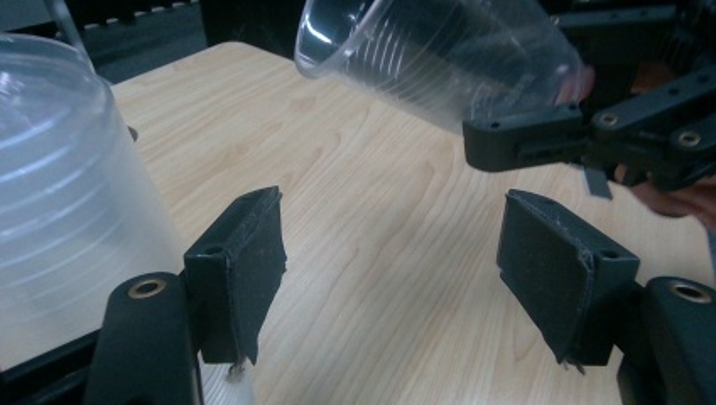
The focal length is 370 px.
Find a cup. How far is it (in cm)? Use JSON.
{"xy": [463, 59], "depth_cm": 11.2}
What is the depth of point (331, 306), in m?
0.243
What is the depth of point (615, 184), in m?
0.371
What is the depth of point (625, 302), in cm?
6.9
